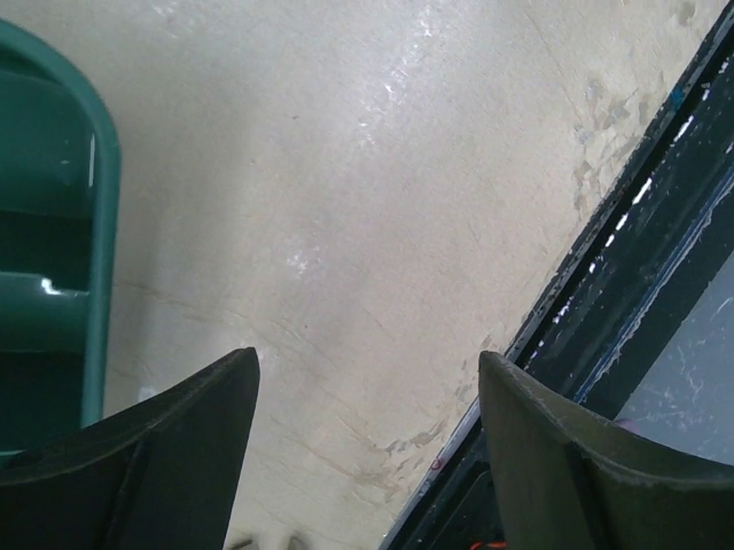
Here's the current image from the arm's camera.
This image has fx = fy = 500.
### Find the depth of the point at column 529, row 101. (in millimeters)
257 mm.

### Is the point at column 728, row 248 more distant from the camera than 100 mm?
Yes.

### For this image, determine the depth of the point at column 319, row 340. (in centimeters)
26.2 cm.

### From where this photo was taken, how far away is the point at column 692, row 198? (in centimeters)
31.9 cm.

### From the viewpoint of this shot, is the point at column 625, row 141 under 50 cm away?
Yes.

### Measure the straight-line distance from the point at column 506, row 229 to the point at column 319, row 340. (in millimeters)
123 mm.

